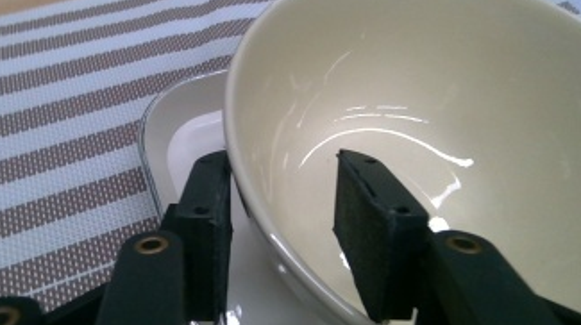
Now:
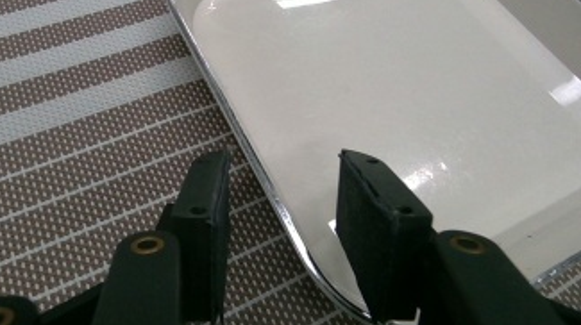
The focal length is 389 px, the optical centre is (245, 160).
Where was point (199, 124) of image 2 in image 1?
hidden
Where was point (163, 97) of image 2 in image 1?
[131, 231]
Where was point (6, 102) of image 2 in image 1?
out of view
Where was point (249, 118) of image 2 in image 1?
hidden
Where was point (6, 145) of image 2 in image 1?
out of view
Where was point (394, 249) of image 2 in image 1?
on the gripper
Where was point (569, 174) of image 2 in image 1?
out of view
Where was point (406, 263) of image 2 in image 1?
on the gripper
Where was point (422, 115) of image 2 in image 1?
hidden
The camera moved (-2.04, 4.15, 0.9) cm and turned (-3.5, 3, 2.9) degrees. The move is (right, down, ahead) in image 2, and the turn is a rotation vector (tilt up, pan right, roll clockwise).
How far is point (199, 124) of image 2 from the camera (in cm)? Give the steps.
Match in image 1: hidden, so can't triangulate
Depth ≈ 13.0 cm
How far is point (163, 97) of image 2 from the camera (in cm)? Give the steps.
Match in image 1: (131, 231)
Lens distortion: small
With the camera's turn undone = (131, 231) rotated by (3.5, -3, -2.9) degrees = (113, 214)
Shift in y = 214 − 97 = 117 px
Pixels from centre = 214 − 160 = 54 px
Depth = (focal length × move down − pixels from centre × move ahead) / shift = (389 × 4.15 − 54 × 0.9) / 117 = (1614.35 − 48.6) / 117 = 1565.75 / 117 = 13.4 cm
